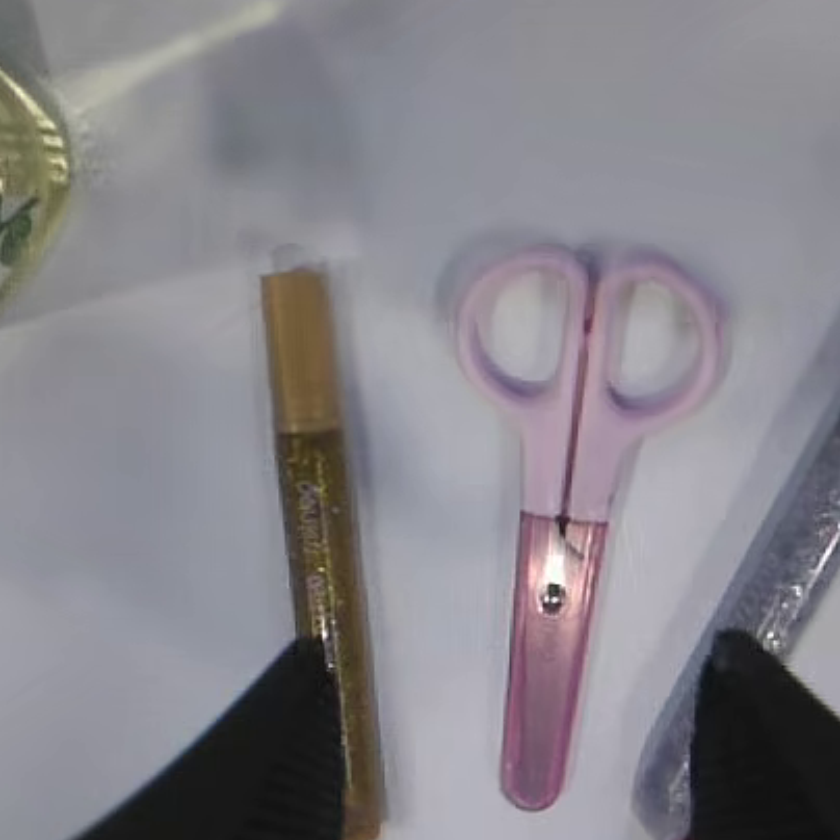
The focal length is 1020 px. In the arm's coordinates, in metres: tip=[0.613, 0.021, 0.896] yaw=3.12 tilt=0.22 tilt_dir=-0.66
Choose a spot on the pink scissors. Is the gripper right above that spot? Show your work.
Pink scissors: pixel (583, 427)
Going straight down, the gripper lands at: (582, 440)
Gap right in the image: about 0.000 m
Gap up in the image: about 0.003 m
Image right, in the arm's axes = (cos(yaw), sin(yaw)) = (cos(3.12), sin(3.12)) = (-1.000, 0.022)
Image up, in the arm's axes = (-sin(yaw), cos(yaw)) = (-0.022, -1.000)
Move = gap right * image right + gap up * image up = 0.000 * (-1.000, 0.022) + 0.003 * (-0.022, -1.000) = (0.000, -0.003) m
New position = tip + move = (0.613, 0.021) + (0.000, -0.003) = (0.613, 0.018) m
Length of the move = sqrt(0.000^2 + (-0.003)^2) = 0.003 m
Lined up (within 0.02 m)? 0.003 < 0.02, so yes
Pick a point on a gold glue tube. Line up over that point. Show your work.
Gold glue tube: pixel (319, 531)
Going straight down, the gripper lands at: (582, 440)
Gap right in the image: about -0.055 m
Gap up in the image: about -0.019 m
Image right, in the arm's axes = (cos(yaw), sin(yaw)) = (cos(3.12), sin(3.12)) = (-1.000, 0.022)
Image up, in the arm's axes = (-sin(yaw), cos(yaw)) = (-0.022, -1.000)
Move = gap right * image right + gap up * image up = -0.055 * (-1.000, 0.022) + (-0.019) * (-0.022, -1.000) = (0.055, 0.018) m
New position = tip + move = (0.613, 0.021) + (0.055, 0.018) = (0.668, 0.039) m
Length of the move = sqrt(0.055^2 + 0.018^2) = 0.058 m
Lined up before the move (within 0.02 m)? 0.058 >= 0.02, so no
